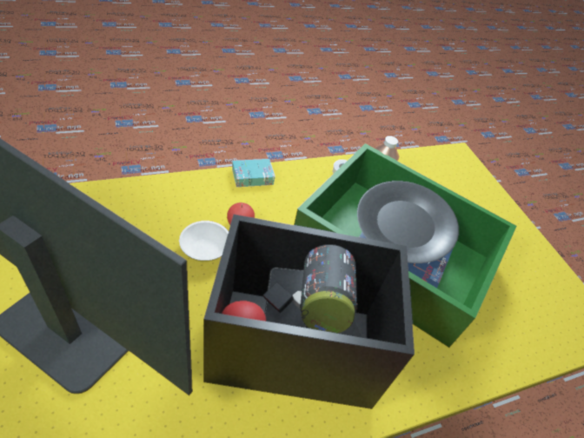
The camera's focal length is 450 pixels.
How far into the scene is the spot at 193,128, counting from the camera? Use a full sentence. The range from the camera to the spot at 193,128 is 237.9 centimetres.
Which is at less depth: the bowl at pixel 203,241 or the spot at 376,376? Use a full sentence. Between the bowl at pixel 203,241 and the spot at 376,376, the one that comes first in depth is the spot at 376,376.
Say the depth of the block at pixel 278,297. Use a full sentence. The range from the camera to the block at pixel 278,297 is 74.1 centimetres.
